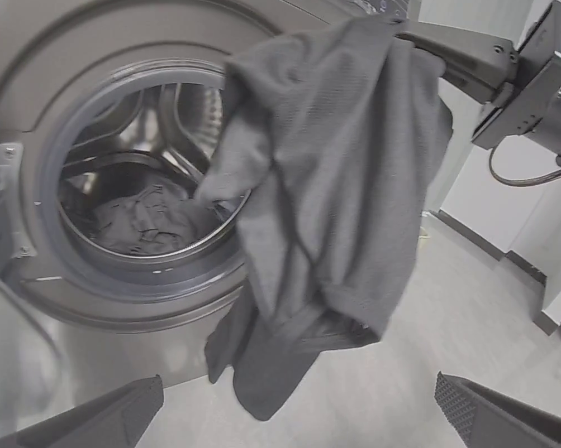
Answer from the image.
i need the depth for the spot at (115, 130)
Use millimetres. ~509 millimetres
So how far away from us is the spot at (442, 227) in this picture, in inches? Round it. ~89 inches
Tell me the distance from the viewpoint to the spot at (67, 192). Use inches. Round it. ~21 inches
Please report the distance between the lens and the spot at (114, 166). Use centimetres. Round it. ~55 centimetres
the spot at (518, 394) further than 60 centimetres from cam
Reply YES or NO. YES
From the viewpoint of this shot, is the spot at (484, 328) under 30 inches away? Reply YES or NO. NO
